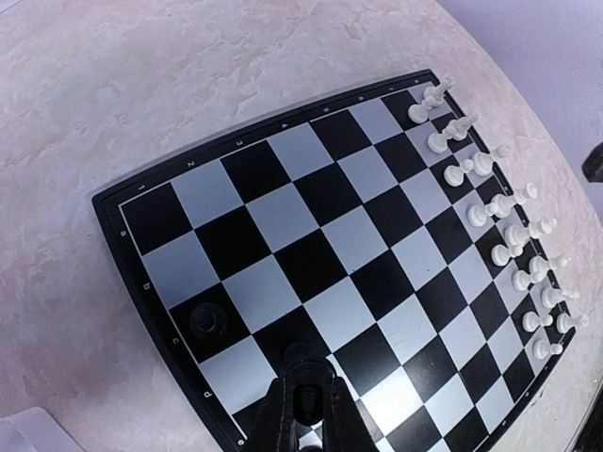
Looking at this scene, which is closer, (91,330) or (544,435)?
(91,330)

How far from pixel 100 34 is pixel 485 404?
0.411 m

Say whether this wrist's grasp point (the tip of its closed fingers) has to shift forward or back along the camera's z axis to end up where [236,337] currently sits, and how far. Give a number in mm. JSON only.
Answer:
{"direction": "forward", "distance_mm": 67}

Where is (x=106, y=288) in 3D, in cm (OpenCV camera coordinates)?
(-11.2, 3.5, 16.6)

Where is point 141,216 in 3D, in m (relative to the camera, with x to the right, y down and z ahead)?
(-0.087, -0.006, 0.167)

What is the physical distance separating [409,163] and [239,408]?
0.610 ft

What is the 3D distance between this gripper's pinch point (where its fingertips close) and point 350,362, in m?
0.085

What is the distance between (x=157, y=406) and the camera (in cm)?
15.5

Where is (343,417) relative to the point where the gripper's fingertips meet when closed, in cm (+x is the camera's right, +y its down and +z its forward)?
(0.8, -0.6, -2.5)

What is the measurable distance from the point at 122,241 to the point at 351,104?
174mm

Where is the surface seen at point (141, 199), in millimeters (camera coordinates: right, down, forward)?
(-89, -15, 169)

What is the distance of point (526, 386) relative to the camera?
19.7 cm

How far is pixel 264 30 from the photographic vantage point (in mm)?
246

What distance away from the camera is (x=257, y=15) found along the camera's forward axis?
250 millimetres

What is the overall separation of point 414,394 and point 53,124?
11.71 inches

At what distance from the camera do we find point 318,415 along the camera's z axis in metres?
0.084

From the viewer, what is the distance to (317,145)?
0.675 feet

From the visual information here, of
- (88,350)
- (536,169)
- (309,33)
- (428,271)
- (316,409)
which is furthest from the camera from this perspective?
(536,169)

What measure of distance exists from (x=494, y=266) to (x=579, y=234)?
0.189 metres

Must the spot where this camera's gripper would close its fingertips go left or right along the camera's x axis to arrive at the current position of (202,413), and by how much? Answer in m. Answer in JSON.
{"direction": "left", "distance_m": 0.053}

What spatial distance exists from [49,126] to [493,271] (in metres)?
0.335

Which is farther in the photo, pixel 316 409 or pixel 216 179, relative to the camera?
pixel 216 179

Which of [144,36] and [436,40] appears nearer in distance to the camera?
[144,36]

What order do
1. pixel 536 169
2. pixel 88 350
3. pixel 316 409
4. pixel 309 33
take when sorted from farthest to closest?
pixel 536 169 → pixel 309 33 → pixel 88 350 → pixel 316 409

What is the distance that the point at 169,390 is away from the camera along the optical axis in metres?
0.159

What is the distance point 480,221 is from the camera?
0.217m

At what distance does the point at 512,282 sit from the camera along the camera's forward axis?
21.6cm
